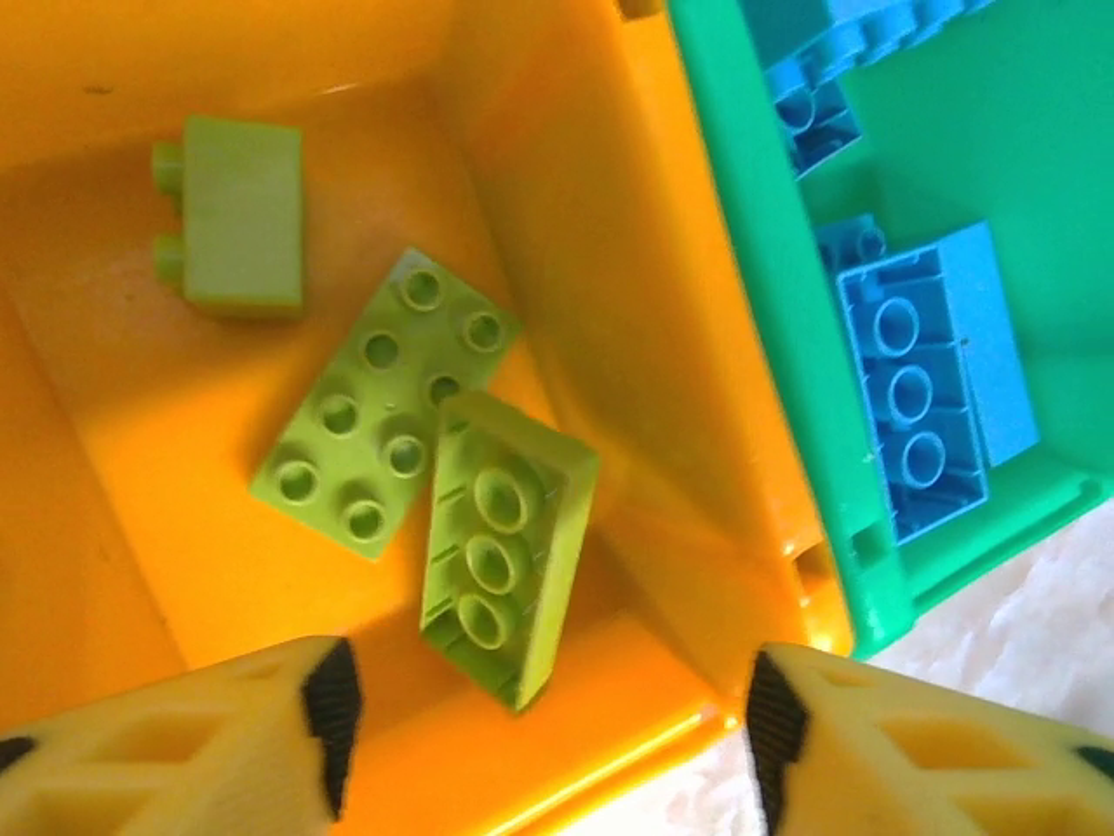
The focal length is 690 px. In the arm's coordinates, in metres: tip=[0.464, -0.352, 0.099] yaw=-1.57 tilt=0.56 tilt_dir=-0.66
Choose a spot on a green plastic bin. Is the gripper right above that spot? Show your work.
Green plastic bin: at (756, 293)
Going straight down, the gripper lands at: (455, 579)
Gap right in the picture ≈ 0.034 m
Gap up in the picture ≈ 0.054 m
Picture right, in the arm's axes = (cos(yaw), sin(yaw)) = (cos(-1.57), sin(-1.57)) = (0.001, -1.000)
Picture up, in the arm's axes = (-sin(yaw), cos(yaw)) = (1.000, 0.001)
Move = gap right * picture right + gap up * picture up = 0.034 * (0.001, -1.000) + 0.054 * (1.000, 0.001) = (0.054, -0.034) m
New position = tip + move = (0.464, -0.352) + (0.054, -0.034) = (0.518, -0.386) m
Length of the move = sqrt(0.054^2 + (-0.034)^2) = 0.064 m
Lined up (within 0.02 m)? 0.064 >= 0.02, so no
